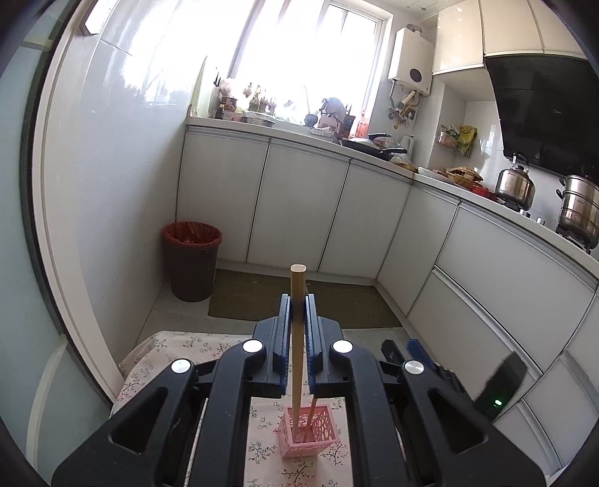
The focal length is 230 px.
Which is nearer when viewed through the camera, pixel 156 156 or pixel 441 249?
pixel 156 156

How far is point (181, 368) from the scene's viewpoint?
63 mm

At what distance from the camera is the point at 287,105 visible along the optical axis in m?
1.43

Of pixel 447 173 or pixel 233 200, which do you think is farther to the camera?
pixel 447 173

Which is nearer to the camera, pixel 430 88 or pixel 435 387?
pixel 435 387

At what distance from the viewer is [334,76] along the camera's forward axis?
1.41 metres

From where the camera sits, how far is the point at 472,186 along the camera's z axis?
1.05 metres

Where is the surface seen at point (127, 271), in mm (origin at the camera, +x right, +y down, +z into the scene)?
(-542, 80, 578)

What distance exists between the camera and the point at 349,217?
119.5cm

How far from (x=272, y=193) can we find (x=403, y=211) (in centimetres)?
74.2

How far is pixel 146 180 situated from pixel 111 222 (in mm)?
239

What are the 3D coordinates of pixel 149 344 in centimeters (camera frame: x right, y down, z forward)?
(-36.8, 24.1, 43.9)

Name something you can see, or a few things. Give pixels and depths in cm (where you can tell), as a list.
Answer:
- red-lined bin [192, 259]: 83.8 cm
- pale wooden chopstick [298, 337]: 11.6 cm
- flowered cloth [262, 450]
- pink lattice basket [312, 435]: 30.7 cm

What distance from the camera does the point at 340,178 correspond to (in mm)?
1096

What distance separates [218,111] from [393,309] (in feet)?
5.28

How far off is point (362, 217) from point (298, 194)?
1.222 ft

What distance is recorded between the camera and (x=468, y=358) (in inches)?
25.21

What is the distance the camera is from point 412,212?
3.766ft
